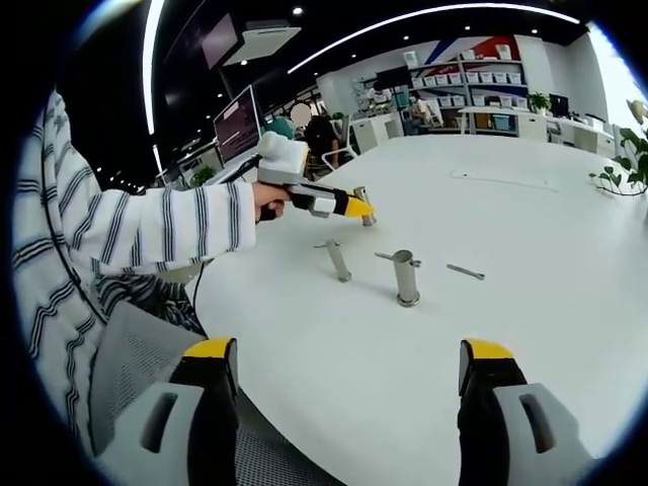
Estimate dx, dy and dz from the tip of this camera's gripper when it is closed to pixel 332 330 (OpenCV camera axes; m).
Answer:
(-0.010, 0.031, 0.104)

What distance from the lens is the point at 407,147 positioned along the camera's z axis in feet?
2.614

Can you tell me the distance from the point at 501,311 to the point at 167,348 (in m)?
0.409

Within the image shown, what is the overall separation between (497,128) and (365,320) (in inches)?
199.93

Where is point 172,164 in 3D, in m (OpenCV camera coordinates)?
(-3.601, -1.818, 3.389)

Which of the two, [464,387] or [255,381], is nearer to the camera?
[464,387]

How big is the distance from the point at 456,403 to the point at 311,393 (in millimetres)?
134

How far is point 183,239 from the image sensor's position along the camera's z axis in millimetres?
221

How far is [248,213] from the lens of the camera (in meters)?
0.269

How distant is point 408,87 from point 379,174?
520.1cm

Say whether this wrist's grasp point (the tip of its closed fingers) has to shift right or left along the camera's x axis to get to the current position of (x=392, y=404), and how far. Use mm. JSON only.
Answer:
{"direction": "right", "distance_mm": 42}

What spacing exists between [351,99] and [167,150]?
16.449 ft

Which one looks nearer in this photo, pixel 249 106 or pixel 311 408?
pixel 311 408

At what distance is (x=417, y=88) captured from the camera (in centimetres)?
381.2

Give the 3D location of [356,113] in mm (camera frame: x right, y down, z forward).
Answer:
(501, -3484, 4796)

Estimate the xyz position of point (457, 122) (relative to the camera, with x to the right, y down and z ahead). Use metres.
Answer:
(2.711, -2.856, 3.703)

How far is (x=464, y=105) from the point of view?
3384mm

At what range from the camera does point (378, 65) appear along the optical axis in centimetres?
397.3

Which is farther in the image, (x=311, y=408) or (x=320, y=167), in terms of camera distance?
(x=320, y=167)

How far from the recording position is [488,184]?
0.371 meters

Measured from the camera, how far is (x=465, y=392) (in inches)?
2.61

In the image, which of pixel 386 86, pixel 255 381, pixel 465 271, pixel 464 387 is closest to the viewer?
pixel 464 387

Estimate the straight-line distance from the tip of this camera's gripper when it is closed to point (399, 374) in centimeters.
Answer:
8.4

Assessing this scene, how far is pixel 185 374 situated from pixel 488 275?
0.287 meters

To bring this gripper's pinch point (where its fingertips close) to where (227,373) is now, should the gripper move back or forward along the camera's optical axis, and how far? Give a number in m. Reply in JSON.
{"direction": "back", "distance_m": 0.055}

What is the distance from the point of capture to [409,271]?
197mm

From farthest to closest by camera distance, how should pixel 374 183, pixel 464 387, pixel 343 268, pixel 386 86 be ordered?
pixel 386 86 > pixel 374 183 > pixel 343 268 > pixel 464 387
